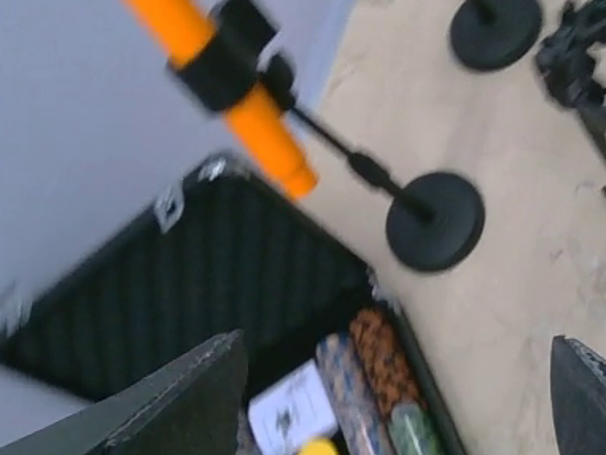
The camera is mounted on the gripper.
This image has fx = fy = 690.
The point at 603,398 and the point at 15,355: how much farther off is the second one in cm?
56.5
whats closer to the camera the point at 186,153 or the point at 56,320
point at 56,320
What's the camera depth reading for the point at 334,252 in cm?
63.8
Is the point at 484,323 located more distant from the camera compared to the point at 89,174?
no
